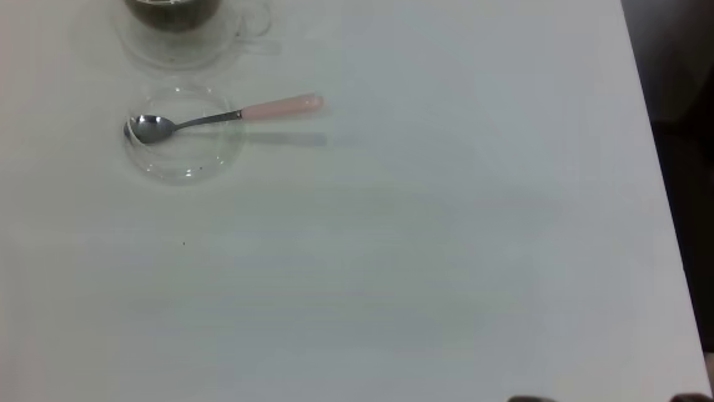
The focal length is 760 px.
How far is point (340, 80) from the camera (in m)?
0.596
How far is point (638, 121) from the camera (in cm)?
57.9
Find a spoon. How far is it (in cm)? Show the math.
Pixel: (152, 129)
Edges: (132, 131), (319, 108)
Apparent size = √((319 − 132)² + (131 − 108)²) = 188 px
Actual size ≈ 14.1 cm
Depth = focal length × actual size ÷ apparent size = 760 × 14.1 ÷ 188 = 57.0 cm
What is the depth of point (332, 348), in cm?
49.0
